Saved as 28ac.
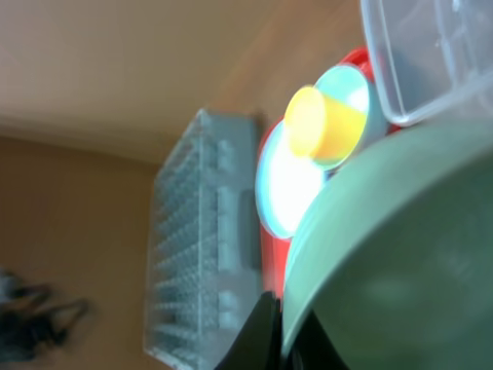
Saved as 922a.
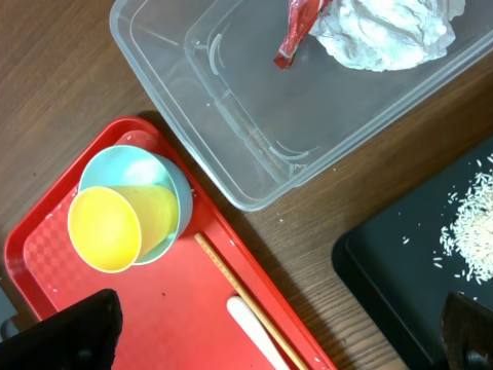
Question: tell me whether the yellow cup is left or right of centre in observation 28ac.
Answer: right

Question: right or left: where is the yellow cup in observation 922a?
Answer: left

